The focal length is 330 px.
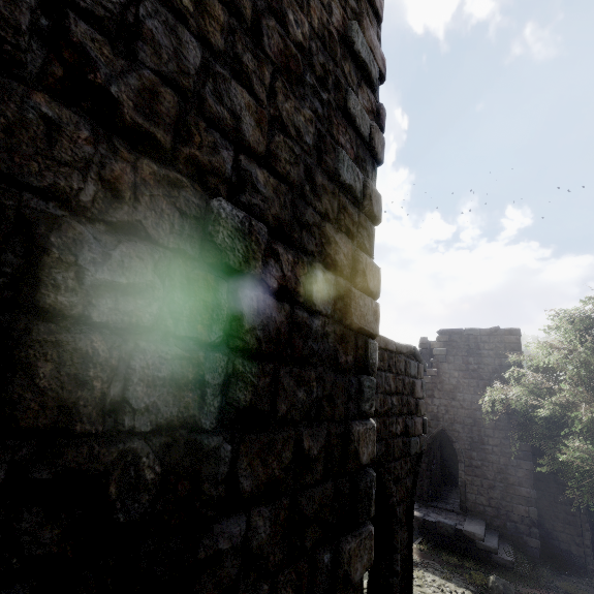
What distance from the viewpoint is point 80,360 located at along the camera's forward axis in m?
1.24

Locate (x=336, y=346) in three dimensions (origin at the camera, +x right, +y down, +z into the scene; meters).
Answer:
(0.33, 0.42, 2.83)

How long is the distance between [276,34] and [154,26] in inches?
46.9

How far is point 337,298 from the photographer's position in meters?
2.91

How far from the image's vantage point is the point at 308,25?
284 cm

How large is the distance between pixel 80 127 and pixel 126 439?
1.28m

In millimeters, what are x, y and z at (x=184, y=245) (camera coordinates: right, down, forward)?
(-570, -261, 1650)

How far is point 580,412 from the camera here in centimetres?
1018

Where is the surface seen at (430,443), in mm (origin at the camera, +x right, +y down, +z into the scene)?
(7625, 8409, 19385)

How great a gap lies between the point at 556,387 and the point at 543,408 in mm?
1203

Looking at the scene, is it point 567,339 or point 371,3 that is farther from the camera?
point 567,339

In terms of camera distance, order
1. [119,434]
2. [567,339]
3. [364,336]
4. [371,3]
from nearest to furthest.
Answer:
[119,434], [364,336], [371,3], [567,339]

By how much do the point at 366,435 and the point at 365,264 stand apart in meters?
1.59

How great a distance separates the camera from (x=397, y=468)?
6729 mm

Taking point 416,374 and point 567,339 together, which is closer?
point 416,374

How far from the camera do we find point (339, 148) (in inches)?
122

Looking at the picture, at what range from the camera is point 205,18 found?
186cm

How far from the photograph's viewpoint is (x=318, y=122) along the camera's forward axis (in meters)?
2.86

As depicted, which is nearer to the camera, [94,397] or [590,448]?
[94,397]

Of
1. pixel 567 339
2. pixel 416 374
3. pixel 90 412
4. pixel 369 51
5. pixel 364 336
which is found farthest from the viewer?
pixel 567 339

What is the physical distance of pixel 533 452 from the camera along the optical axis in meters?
17.8

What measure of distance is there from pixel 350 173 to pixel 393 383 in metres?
4.95

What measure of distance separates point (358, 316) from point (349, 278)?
1.21 feet
